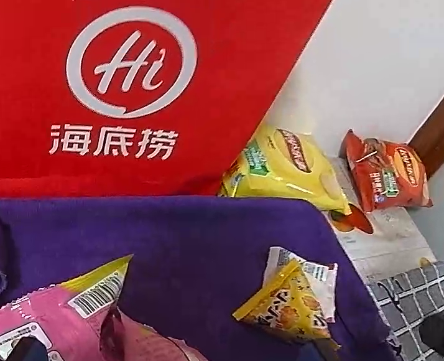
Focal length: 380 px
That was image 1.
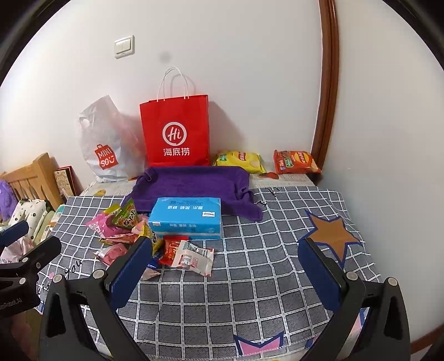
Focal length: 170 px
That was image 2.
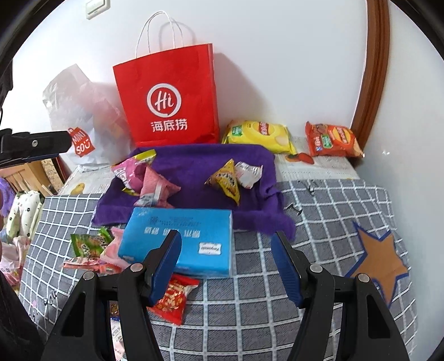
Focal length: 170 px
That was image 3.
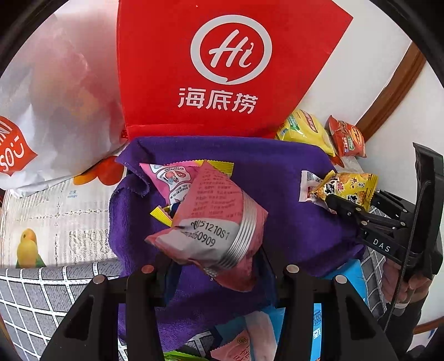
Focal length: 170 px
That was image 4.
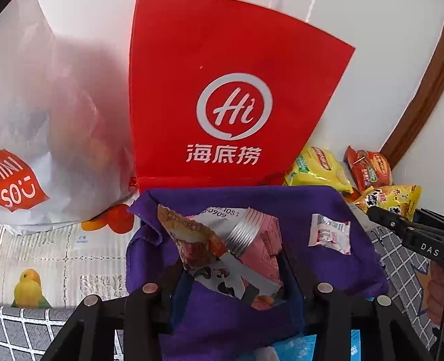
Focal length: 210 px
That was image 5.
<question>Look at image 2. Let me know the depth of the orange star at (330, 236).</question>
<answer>13.9 in</answer>
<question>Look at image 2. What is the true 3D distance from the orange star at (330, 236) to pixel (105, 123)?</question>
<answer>28.8 in</answer>
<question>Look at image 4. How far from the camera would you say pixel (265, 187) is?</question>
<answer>9.3 in</answer>
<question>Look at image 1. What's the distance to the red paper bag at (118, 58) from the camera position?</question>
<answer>8.9 in</answer>
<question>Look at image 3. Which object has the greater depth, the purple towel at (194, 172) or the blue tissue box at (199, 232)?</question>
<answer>The purple towel</answer>
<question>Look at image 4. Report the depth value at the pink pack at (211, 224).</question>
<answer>3.3 in</answer>
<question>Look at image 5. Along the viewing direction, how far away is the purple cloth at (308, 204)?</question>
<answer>13.1 in</answer>
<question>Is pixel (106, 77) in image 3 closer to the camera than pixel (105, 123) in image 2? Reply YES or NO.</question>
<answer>YES</answer>
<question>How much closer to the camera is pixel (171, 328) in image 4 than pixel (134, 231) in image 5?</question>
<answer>6.1 in</answer>
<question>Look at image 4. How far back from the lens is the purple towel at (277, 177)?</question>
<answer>9.9 in</answer>
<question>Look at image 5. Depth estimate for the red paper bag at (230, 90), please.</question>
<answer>7.8 in</answer>
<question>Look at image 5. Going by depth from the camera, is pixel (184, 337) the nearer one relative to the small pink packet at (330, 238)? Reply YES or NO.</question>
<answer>YES</answer>
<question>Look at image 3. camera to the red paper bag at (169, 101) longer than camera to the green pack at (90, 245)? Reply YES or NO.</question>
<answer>YES</answer>
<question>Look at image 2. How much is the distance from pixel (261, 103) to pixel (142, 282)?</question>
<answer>26.0 in</answer>
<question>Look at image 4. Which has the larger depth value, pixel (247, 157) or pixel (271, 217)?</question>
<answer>Pixel (247, 157)</answer>
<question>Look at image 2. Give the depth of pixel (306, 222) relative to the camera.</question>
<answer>15.9 in</answer>
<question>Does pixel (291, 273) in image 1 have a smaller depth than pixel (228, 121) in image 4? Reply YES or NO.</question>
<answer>NO</answer>
